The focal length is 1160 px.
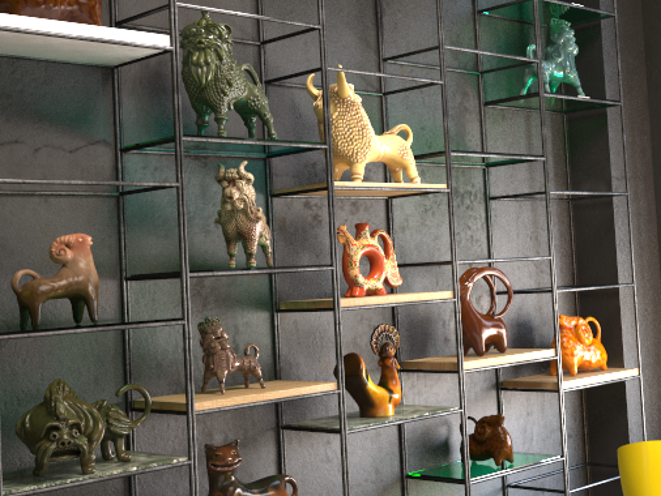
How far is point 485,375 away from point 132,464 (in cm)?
158

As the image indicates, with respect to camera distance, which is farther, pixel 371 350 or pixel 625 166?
pixel 625 166

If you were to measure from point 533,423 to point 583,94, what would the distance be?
47.9 inches

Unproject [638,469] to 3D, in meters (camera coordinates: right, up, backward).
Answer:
(0.79, -0.57, -2.94)

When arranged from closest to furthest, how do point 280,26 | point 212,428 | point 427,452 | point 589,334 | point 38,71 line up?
point 38,71, point 212,428, point 280,26, point 427,452, point 589,334

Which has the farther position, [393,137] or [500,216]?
[500,216]

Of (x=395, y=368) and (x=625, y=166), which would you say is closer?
(x=395, y=368)

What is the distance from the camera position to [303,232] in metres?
3.48

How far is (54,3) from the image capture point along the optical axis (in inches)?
107

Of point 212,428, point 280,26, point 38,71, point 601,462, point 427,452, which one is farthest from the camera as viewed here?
point 601,462

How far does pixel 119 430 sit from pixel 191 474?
0.67 feet

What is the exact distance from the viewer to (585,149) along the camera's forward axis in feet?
14.4

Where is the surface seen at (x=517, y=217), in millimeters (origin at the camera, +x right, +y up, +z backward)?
(685, 112, -4185)

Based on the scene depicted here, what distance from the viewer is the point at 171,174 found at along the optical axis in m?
3.17

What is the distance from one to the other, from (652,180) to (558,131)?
448 millimetres

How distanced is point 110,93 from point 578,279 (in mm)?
2113

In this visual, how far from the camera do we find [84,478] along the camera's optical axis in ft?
8.71

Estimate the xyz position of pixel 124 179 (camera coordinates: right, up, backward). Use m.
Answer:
(-0.54, 0.18, -3.06)

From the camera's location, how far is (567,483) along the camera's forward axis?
3.85 meters

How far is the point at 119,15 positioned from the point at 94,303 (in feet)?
2.65

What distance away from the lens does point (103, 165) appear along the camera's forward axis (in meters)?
3.03

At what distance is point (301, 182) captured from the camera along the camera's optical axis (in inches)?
137

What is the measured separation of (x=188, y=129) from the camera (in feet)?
10.6
